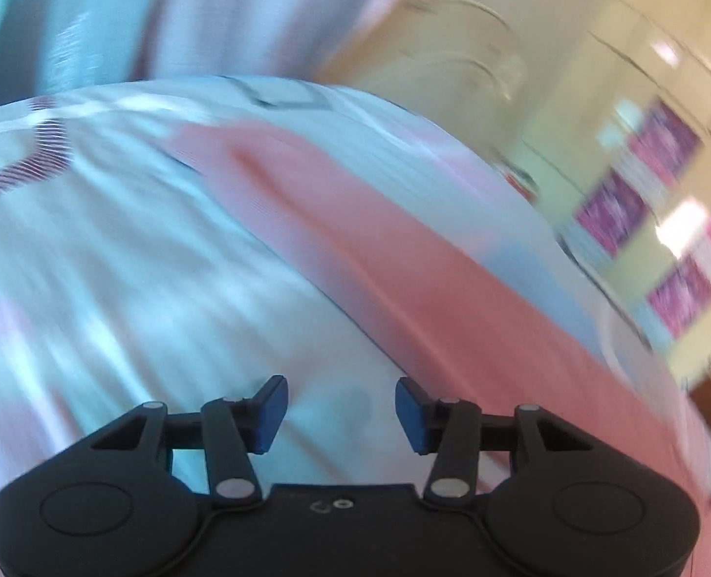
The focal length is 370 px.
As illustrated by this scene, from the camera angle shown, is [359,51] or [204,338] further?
[359,51]

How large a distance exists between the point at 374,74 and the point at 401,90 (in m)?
0.146

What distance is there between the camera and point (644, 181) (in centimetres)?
171.7

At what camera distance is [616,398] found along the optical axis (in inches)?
12.24

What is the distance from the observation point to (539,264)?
1.367 ft

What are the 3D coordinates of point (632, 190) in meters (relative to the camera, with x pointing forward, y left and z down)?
(1.798, -1.801, -0.650)

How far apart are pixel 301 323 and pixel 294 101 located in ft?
1.012

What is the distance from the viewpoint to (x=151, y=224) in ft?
0.598

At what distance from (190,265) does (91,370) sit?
0.254 ft

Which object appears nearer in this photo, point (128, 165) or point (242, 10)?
point (128, 165)

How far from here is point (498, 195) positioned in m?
0.507

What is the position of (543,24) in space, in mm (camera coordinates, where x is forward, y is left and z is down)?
(1149, -851, -1198)

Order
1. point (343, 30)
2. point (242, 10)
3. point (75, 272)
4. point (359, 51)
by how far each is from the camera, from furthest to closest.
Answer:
point (359, 51) > point (343, 30) > point (242, 10) > point (75, 272)

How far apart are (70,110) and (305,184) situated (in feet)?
0.761

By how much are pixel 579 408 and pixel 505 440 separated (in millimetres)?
250

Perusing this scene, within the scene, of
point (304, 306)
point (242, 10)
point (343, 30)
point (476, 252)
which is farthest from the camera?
point (343, 30)

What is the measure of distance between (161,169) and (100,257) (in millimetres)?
93

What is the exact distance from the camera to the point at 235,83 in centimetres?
35.4

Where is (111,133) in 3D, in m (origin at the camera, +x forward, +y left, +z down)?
(0.220, 0.190, -0.124)

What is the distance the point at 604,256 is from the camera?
6.731 ft

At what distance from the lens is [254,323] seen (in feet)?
0.576

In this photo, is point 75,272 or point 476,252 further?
point 476,252

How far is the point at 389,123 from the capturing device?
47.5 cm
